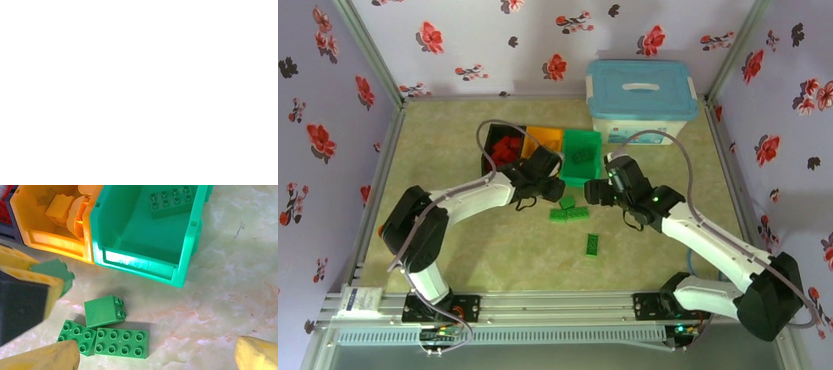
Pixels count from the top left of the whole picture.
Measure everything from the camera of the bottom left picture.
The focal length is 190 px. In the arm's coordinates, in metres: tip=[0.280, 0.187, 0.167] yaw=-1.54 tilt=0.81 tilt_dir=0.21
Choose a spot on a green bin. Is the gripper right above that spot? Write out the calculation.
Green bin: at (142, 259)
Spot straight below the gripper: (180, 345)
Offset right in the image ≈ -0.034 m
Offset up in the image ≈ 0.096 m
Image right, in the arm's axes = (cos(yaw), sin(yaw)) = (cos(-1.54), sin(-1.54)) = (0.031, -1.000)
Image up, in the arm's axes = (-sin(yaw), cos(yaw)) = (1.000, 0.031)
Move = offset right · image right + offset up · image up = -0.034 · (0.031, -1.000) + 0.096 · (1.000, 0.031) = (0.095, 0.037) m
New position = tip + move = (0.280, 0.187) + (0.095, 0.037) = (0.375, 0.224) m
Distance to move = √(0.095² + 0.037²) = 0.102 m
Lined up (within 0.02 m)? 0.102 ≥ 0.02, so no
